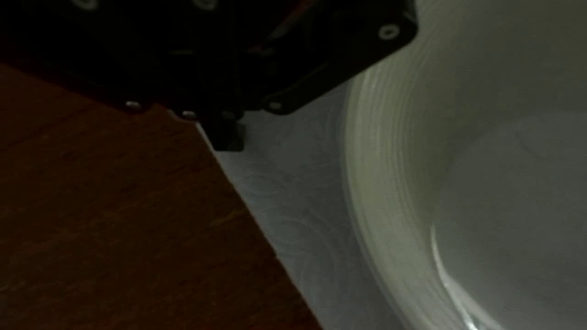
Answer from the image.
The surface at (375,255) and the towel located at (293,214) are 4 centimeters apart.
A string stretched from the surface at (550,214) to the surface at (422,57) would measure 9 centimeters.
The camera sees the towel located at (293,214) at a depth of 16 centimeters.
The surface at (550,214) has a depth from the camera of 14 centimeters.
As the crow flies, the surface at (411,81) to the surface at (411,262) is 8 centimeters.
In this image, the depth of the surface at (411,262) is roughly 14 centimeters.
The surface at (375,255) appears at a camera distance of 14 centimeters.
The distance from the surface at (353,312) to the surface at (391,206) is 5 centimeters.
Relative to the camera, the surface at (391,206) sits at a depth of 14 centimeters.
